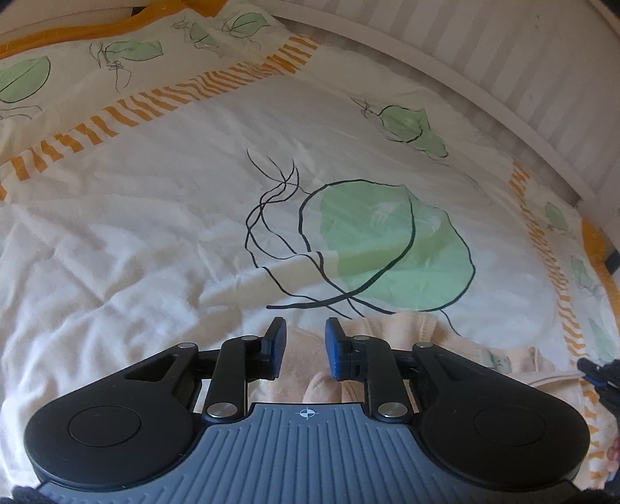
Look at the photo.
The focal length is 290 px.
- distance to the surface at (343,45) minus distance to the surface at (349,269): 501 millimeters.
- distance to the surface at (531,174) minus distance to the surface at (400,148): 217 millimeters.
- distance to the surface at (522,273) minus distance to the surface at (254,458): 346 millimeters.
- est. distance the surface at (522,273) to the surface at (254,458): 515 millimeters.
- estimated depth of the surface at (383,121): 660 millimeters.
- the surface at (349,269) to the surface at (383,121) dist: 557 millimeters.
